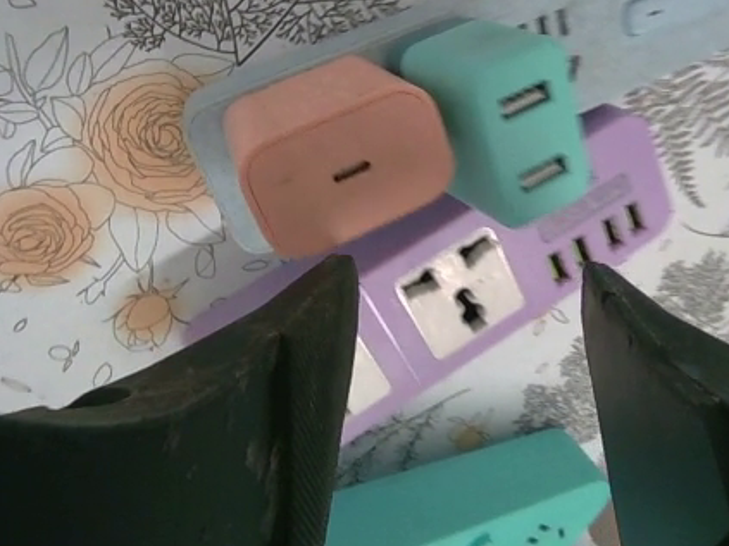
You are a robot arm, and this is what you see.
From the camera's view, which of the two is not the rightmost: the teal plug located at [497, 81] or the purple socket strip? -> the teal plug
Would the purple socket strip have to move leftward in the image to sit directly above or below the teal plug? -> yes
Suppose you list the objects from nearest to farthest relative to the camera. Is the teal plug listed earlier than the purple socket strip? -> yes
